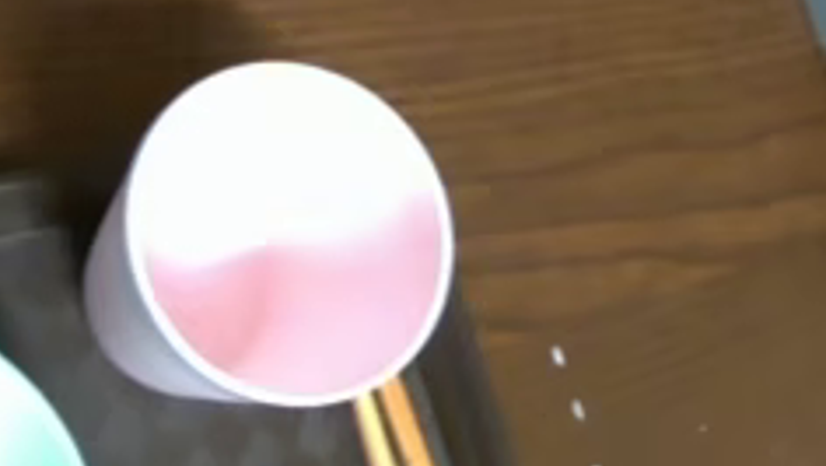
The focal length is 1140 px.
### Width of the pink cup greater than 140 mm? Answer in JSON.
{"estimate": false}

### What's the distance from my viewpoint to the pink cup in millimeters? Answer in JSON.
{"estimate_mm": 322}

